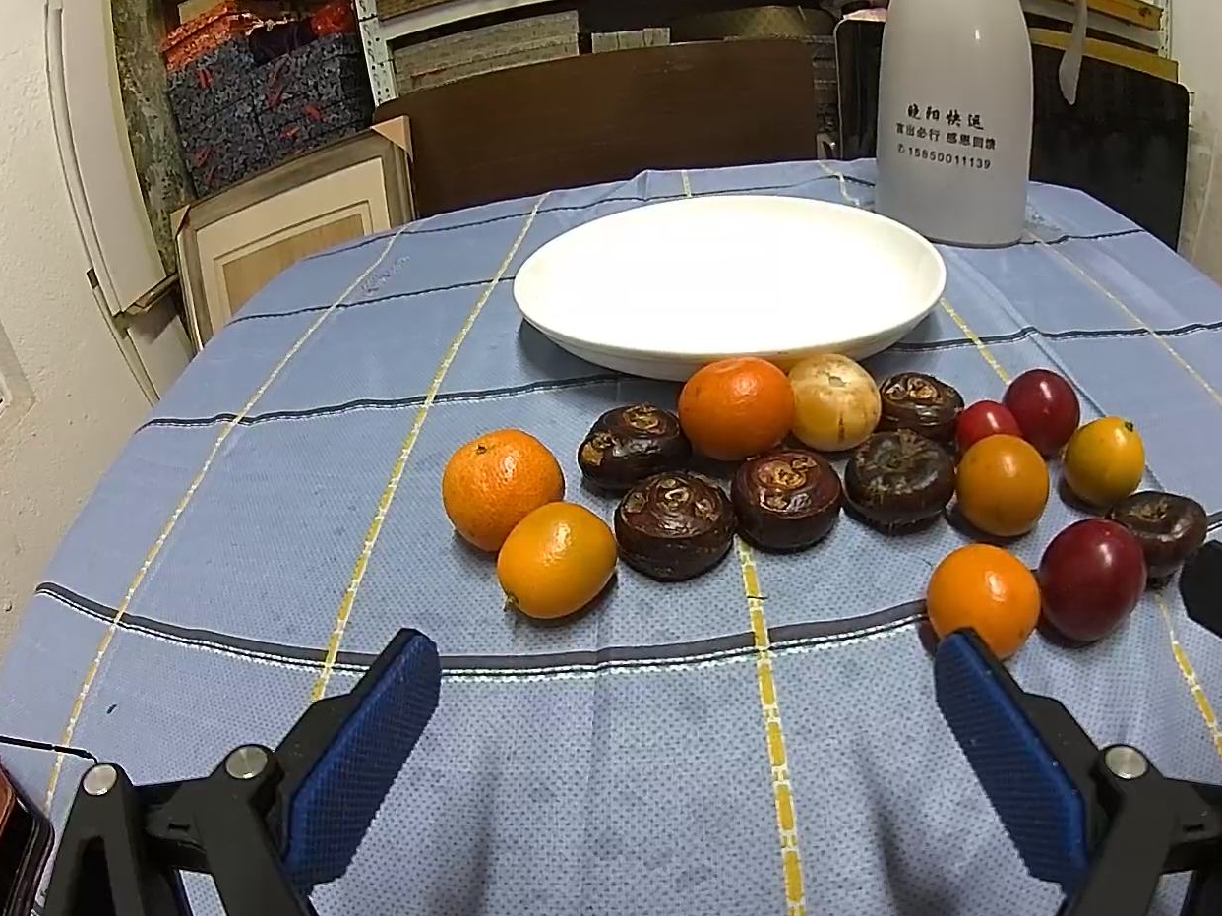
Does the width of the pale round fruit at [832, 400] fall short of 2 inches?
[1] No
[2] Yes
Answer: 2
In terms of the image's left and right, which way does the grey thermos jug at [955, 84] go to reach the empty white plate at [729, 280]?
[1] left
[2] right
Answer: 1
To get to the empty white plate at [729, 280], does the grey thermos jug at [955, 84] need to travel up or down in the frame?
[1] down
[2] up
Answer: 1
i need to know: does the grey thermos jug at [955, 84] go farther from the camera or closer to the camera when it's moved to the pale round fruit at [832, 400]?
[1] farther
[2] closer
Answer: 2
